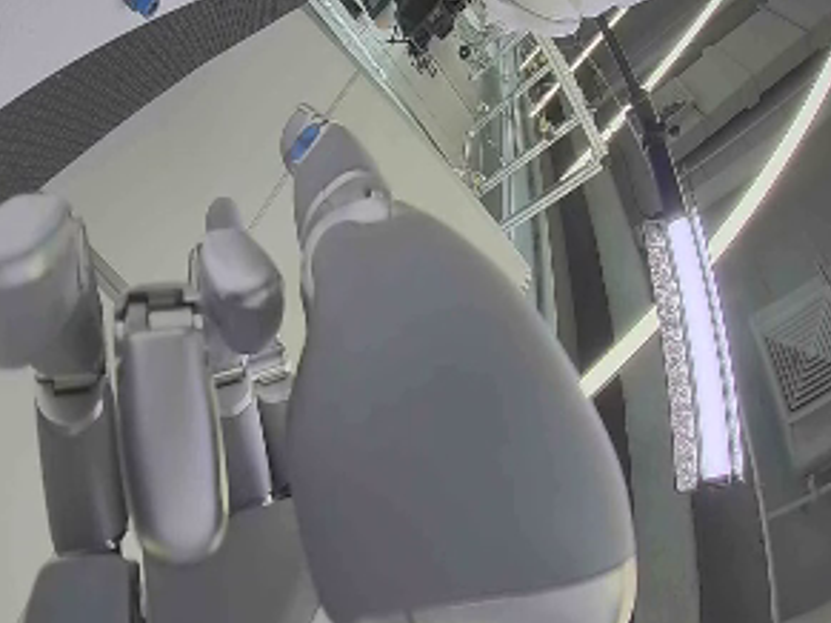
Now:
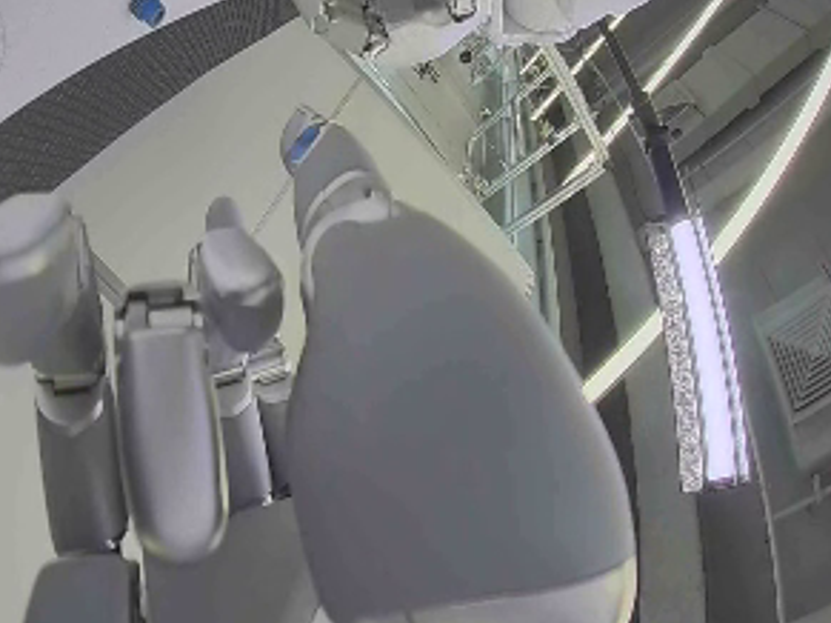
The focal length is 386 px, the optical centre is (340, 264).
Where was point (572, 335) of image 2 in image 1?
[569, 332]
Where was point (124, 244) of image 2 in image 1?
[122, 237]
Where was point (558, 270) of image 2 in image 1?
[555, 265]
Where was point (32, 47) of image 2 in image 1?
[25, 37]
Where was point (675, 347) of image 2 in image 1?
[671, 345]
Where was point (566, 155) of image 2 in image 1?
[564, 152]
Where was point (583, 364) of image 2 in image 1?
[580, 360]
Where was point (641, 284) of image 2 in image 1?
[637, 282]
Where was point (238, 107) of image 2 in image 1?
[235, 99]
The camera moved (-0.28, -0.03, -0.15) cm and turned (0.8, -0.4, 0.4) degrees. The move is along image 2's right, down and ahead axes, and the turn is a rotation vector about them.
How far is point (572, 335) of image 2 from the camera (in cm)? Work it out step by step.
Match in image 1: (569, 332)
Lens distortion: too large to triangulate
Estimated depth ≈ 209.0 cm
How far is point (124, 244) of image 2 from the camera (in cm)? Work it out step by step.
Match in image 1: (122, 237)
Lens distortion: too large to triangulate
Estimated depth ≈ 80.4 cm
